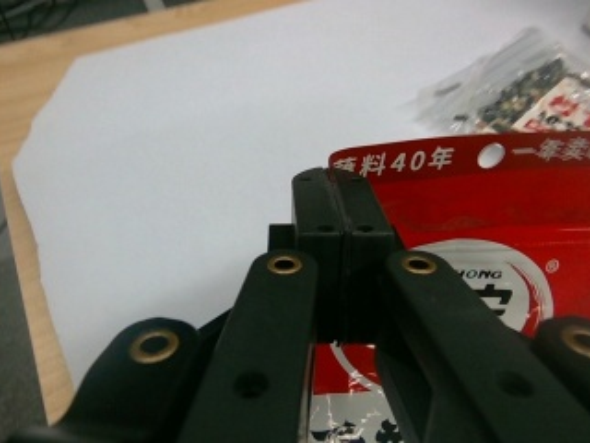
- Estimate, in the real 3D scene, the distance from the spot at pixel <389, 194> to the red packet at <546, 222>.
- Approx. 5.5 cm.
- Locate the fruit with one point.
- No fruit in view.
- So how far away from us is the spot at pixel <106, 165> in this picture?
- Approx. 29.5 cm.
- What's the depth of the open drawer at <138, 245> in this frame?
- No open drawer in this image.
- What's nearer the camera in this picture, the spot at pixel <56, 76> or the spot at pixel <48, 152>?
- The spot at pixel <48, 152>.
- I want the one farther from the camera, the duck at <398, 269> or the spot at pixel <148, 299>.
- Not in the image.
